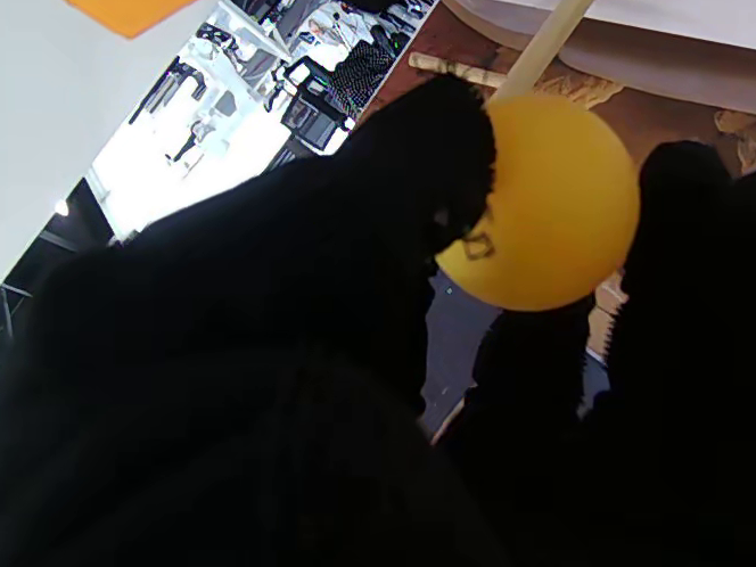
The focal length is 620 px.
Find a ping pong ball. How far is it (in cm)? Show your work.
Location: (547, 244)
Edge pixels: (514, 310), (582, 107)
Size in the image = √((582 - 514)² + (310 - 107)²) = 214 px
Actual size ≈ 3.8 cm
Depth = focal length × actual size / size in the image = 620 × 3.8 / 214 = 11.0 cm
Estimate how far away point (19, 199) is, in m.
1.028
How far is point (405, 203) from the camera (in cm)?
7.7
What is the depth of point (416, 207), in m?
0.078
